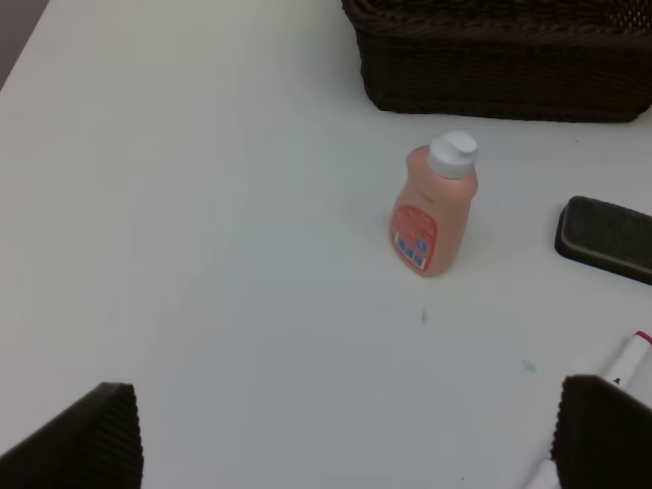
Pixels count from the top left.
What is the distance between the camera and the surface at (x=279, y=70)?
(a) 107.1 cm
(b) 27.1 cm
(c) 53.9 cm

c

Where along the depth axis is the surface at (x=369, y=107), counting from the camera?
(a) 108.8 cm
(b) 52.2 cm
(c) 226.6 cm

b

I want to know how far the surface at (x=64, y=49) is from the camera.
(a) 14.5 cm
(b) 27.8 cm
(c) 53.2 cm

c

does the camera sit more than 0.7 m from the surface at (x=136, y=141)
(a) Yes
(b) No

b

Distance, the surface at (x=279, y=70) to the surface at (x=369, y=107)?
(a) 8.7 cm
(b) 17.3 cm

a

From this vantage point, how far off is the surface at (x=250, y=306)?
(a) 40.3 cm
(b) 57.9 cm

a

